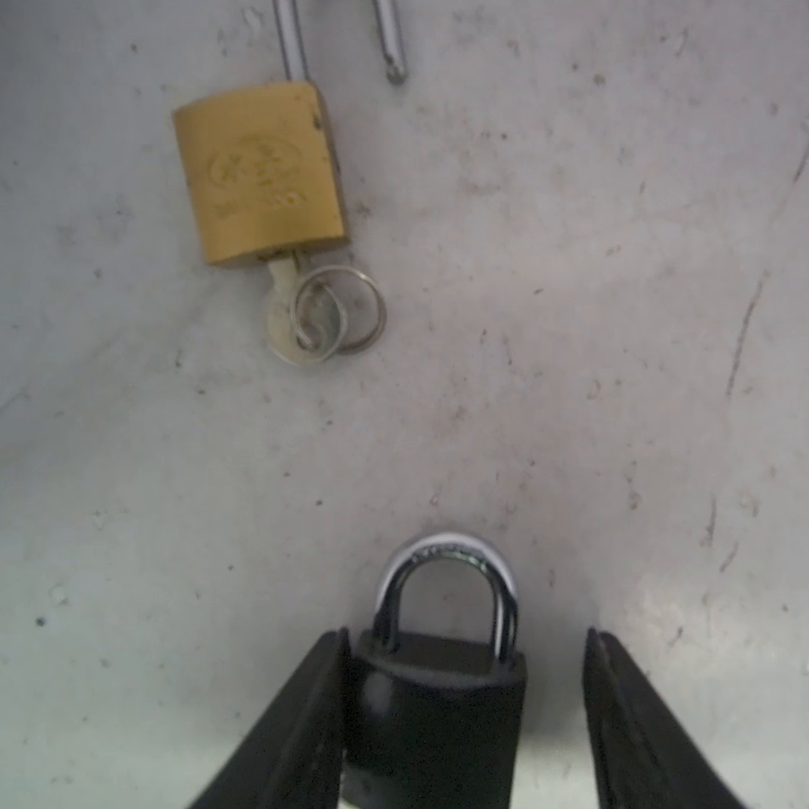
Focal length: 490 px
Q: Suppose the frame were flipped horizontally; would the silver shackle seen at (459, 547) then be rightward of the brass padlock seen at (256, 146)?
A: no
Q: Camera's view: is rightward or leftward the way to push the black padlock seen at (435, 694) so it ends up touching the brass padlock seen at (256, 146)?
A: leftward
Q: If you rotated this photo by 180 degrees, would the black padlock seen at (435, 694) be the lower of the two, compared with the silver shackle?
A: no
